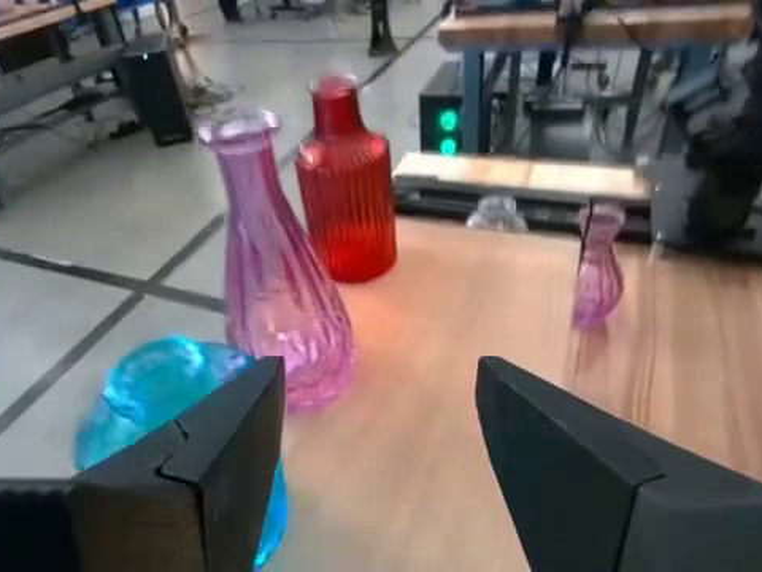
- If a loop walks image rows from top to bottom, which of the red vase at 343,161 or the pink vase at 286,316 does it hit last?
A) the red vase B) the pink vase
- B)
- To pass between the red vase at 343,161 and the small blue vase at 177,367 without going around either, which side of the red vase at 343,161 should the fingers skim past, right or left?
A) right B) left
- B)
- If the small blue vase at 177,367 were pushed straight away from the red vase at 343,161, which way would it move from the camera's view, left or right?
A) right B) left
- B)
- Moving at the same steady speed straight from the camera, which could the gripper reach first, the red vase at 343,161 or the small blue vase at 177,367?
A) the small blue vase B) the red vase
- A)
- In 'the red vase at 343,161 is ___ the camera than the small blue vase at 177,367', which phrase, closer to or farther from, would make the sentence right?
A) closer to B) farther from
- B)
